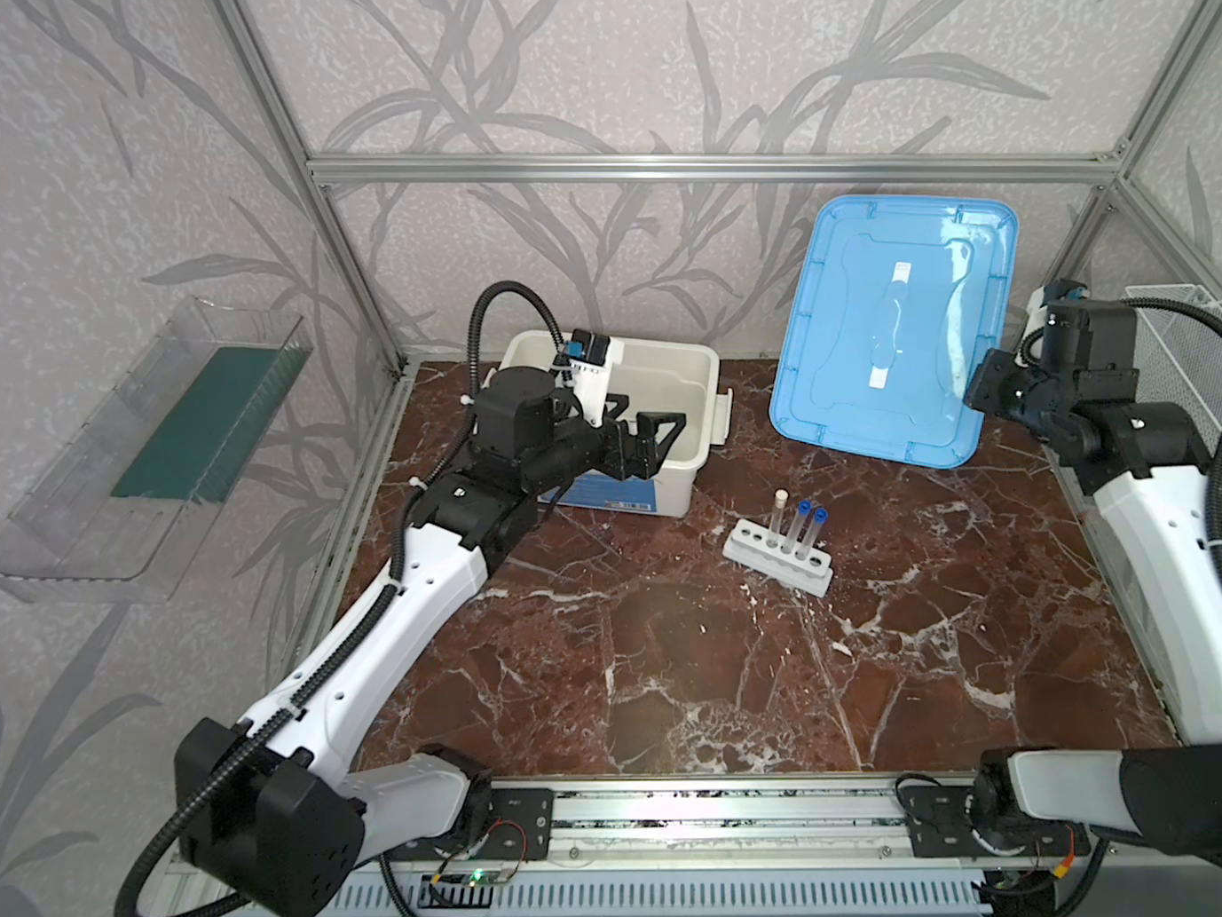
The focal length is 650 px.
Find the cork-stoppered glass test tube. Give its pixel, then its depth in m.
(783, 497), 0.864 m
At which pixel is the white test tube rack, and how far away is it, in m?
(807, 567), 0.922 m
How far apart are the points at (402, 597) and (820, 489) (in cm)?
72.9
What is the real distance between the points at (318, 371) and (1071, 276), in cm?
125.6
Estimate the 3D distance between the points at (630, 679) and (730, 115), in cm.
79.8
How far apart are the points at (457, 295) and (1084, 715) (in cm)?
114.8
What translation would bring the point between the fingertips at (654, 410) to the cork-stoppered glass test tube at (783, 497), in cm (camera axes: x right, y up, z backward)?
16.6, -11.4, -12.0
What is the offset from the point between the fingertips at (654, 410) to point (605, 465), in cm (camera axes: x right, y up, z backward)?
-4.8, -5.7, 7.4
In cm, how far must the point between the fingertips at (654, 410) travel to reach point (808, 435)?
21.0
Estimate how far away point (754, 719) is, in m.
0.839
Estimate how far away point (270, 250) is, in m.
0.924
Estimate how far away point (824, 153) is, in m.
0.984
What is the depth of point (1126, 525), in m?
0.485
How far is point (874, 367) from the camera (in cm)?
81.4
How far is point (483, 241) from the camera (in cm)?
109.6
